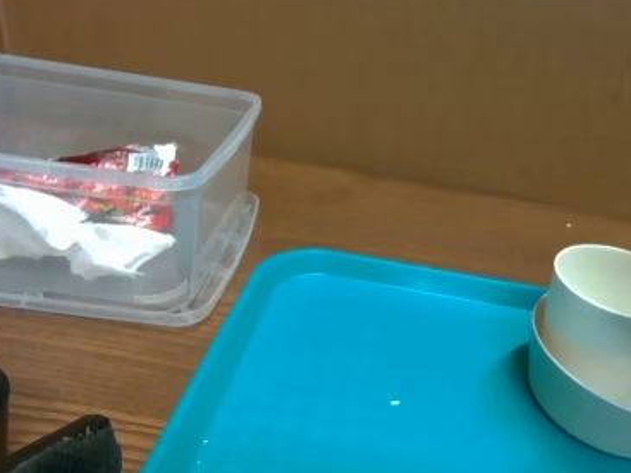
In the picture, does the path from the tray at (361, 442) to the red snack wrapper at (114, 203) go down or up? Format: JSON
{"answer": "up"}
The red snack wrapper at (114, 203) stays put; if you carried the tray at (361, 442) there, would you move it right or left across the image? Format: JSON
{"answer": "left"}
